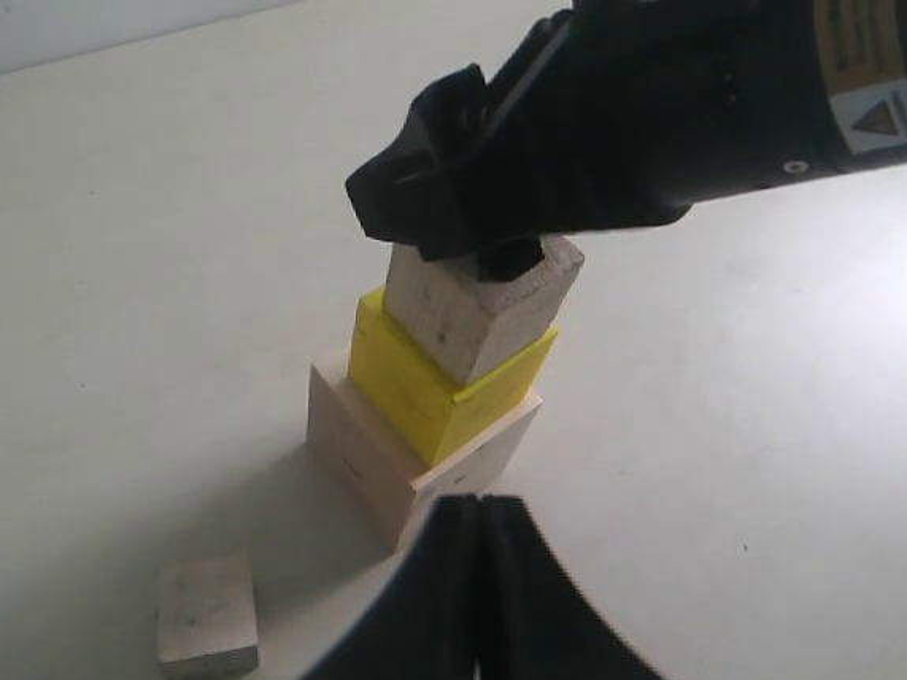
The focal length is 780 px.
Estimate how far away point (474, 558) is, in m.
0.096
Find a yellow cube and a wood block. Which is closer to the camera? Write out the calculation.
Yellow cube: at (437, 417), depth ≈ 31.3 cm
Wood block: at (469, 324), depth ≈ 27.3 cm
Depths: 27.3 < 31.3
Closer to the camera: wood block
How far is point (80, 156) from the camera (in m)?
0.506
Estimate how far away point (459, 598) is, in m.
0.086
